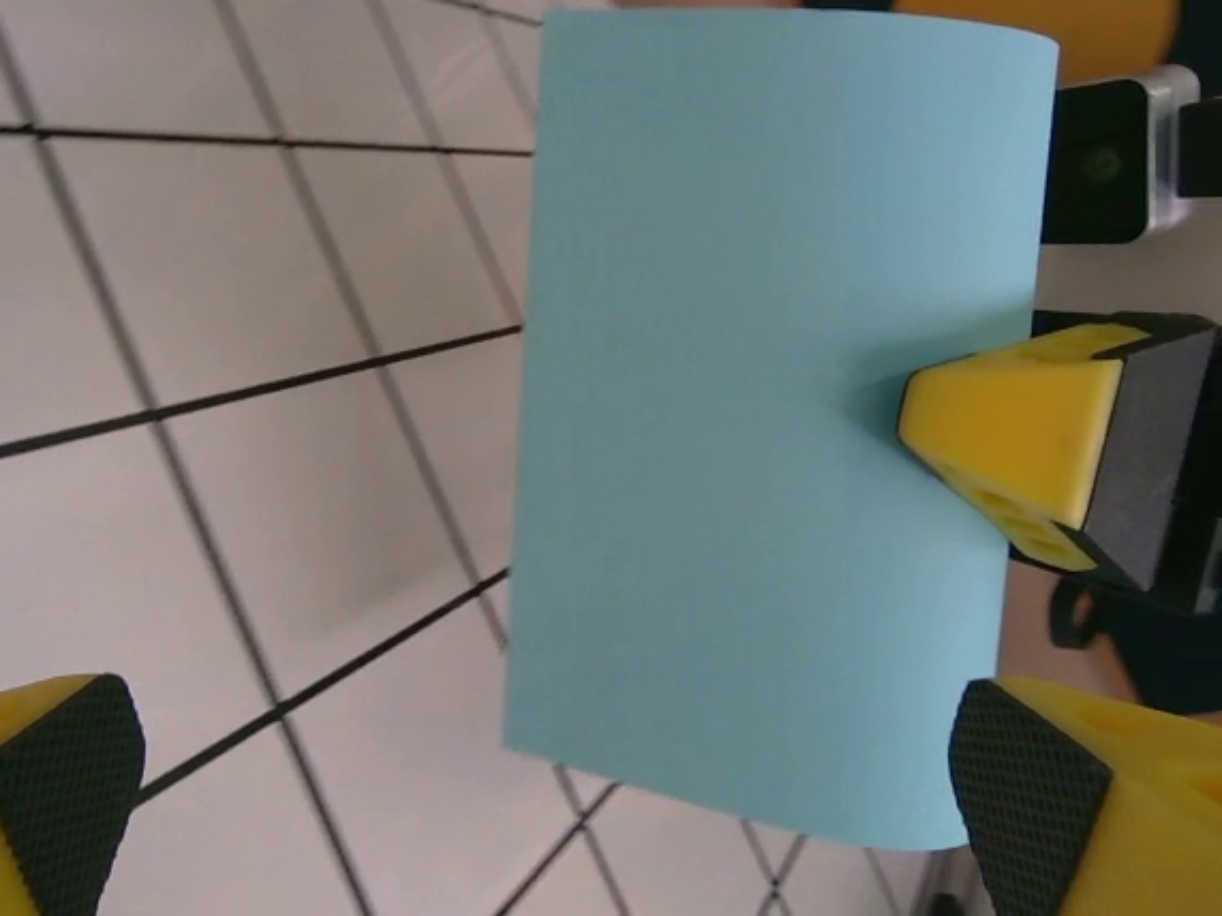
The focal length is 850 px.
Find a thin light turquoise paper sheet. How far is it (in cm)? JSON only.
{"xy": [786, 204], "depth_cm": 18.7}
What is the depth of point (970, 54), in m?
0.177
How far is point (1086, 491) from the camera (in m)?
0.167
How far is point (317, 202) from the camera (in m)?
0.352
